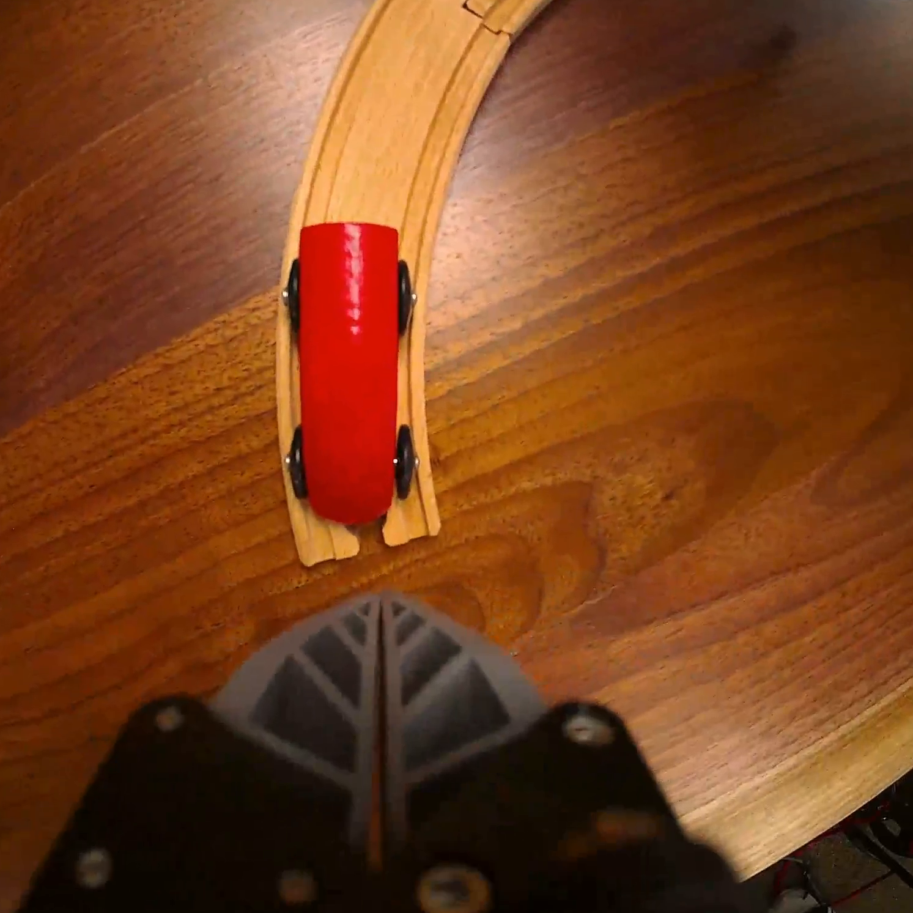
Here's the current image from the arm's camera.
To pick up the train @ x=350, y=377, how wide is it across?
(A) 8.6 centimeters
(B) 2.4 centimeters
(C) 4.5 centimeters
(B) 2.4 centimeters
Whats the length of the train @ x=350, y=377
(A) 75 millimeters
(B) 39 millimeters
(A) 75 millimeters
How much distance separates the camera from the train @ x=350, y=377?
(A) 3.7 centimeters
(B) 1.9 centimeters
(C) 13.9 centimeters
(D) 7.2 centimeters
(C) 13.9 centimeters
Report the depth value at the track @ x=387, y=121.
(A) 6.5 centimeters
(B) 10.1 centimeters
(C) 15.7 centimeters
(C) 15.7 centimeters
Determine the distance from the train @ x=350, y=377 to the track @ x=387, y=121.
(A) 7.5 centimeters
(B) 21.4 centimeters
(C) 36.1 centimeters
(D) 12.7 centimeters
(A) 7.5 centimeters
